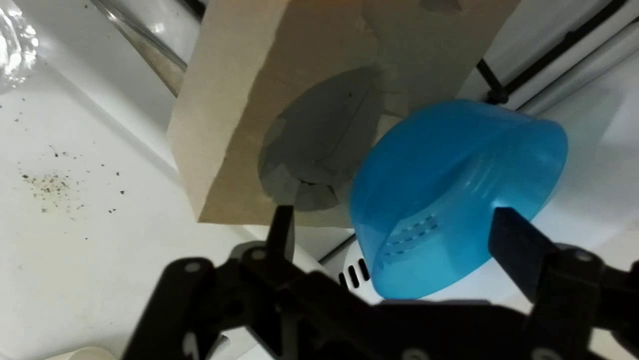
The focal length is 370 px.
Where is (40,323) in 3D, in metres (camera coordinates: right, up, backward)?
(-0.233, -0.118, -0.304)

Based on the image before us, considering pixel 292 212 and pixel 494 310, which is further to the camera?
pixel 292 212

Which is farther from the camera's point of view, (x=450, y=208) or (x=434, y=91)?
(x=450, y=208)

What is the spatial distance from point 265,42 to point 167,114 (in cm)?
14.7

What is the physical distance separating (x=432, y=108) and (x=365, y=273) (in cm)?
15.5

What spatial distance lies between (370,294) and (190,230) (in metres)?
0.141

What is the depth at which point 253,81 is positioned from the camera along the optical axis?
13.4 centimetres

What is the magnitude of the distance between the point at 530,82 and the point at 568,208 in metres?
0.102

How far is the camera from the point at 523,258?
0.134m

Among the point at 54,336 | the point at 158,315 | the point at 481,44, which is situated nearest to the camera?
the point at 158,315

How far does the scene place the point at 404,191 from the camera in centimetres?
15.6

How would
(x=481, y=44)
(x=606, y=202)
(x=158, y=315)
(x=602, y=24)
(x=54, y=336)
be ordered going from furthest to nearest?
1. (x=54, y=336)
2. (x=602, y=24)
3. (x=606, y=202)
4. (x=481, y=44)
5. (x=158, y=315)

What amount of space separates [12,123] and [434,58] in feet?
0.846

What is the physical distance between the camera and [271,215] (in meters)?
0.185

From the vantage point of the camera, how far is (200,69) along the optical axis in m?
0.171

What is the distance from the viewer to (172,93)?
26.2 centimetres

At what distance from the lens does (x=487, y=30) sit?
0.169 m

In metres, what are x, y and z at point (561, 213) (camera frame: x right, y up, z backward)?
(0.142, -0.019, -0.217)

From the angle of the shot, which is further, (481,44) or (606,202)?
(606,202)

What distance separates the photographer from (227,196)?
0.537 ft

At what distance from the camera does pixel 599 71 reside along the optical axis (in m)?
0.259

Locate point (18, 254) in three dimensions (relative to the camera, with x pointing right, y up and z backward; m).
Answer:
(-0.228, -0.055, -0.275)

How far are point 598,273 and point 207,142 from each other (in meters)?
0.148
